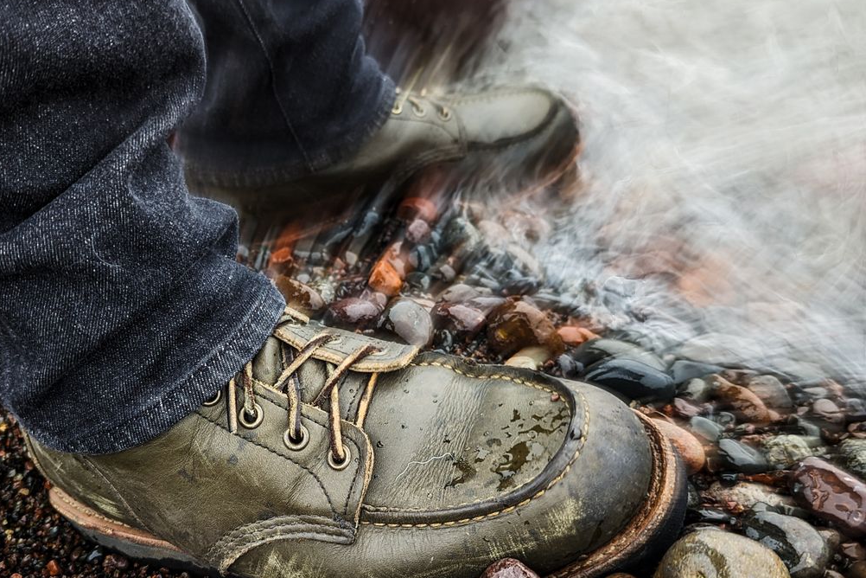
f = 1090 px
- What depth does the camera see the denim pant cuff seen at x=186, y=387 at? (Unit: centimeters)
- 51.3 centimeters
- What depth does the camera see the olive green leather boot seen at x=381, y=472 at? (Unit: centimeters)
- 52.9 centimeters
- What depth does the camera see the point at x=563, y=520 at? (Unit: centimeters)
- 50.3 centimeters
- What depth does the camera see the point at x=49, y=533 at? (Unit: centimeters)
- 61.8 centimeters
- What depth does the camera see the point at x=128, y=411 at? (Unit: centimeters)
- 50.5 centimeters
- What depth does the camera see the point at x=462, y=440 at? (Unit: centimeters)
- 53.0 centimeters
